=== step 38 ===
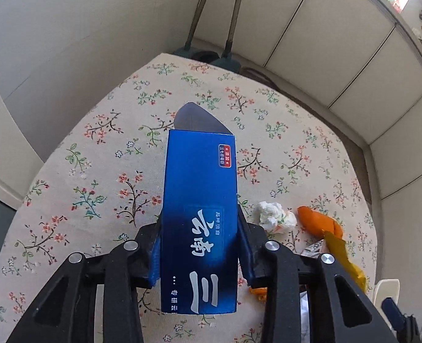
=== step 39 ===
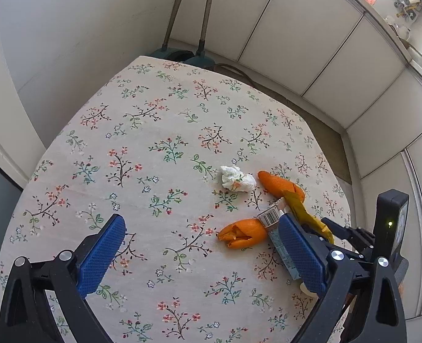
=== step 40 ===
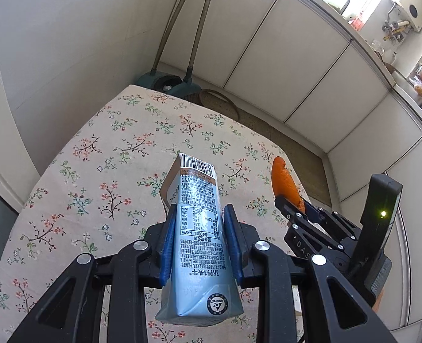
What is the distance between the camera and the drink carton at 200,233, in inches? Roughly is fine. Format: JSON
{"answer_in": 4}
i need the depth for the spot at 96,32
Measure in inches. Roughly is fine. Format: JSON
{"answer_in": 12}
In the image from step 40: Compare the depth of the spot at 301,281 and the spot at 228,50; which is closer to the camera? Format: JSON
{"answer": "spot at 301,281"}
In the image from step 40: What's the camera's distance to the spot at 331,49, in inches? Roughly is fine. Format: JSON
{"answer_in": 24}
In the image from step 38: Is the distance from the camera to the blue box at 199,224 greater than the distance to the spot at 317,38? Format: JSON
{"answer": false}
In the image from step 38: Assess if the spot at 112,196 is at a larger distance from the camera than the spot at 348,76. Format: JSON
{"answer": false}
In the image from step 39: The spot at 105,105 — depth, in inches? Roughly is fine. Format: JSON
{"answer_in": 11}
